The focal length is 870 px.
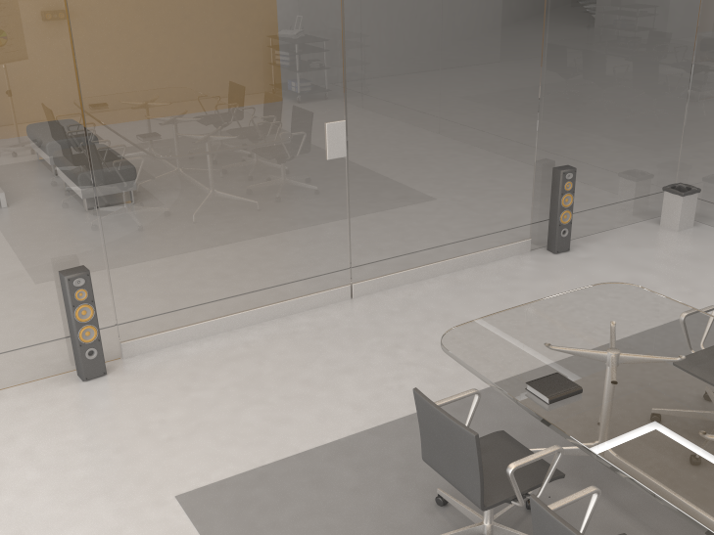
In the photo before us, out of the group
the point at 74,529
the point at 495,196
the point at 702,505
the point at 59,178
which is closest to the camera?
the point at 702,505

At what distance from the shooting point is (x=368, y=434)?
4.71m

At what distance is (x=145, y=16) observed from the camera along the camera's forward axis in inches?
197

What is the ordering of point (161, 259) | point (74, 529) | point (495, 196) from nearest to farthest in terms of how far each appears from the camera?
point (74, 529), point (161, 259), point (495, 196)

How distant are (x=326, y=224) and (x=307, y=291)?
0.50 metres

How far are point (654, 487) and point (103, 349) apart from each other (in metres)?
3.66

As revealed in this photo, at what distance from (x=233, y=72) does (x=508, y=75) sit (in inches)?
86.0

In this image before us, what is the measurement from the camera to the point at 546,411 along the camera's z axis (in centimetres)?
355

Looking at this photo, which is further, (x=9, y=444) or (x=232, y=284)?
(x=232, y=284)

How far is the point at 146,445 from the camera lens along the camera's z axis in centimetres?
468

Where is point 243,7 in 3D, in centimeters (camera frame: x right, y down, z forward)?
(-68, -156, 529)

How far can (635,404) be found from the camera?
3586 millimetres

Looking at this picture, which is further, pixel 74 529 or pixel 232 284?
pixel 232 284

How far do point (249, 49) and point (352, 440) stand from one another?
2469 mm

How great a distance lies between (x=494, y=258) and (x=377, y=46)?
6.74ft

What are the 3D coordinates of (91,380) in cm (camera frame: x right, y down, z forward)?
(-164, 70, 535)

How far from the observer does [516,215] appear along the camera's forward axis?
6980 millimetres

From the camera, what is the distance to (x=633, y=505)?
4.09 metres

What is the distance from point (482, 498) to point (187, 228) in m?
2.91

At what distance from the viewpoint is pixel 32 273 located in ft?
16.9

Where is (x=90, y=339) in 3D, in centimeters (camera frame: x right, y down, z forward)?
(-161, 44, 527)

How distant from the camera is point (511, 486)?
11.7 ft

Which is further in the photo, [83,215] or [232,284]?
[232,284]
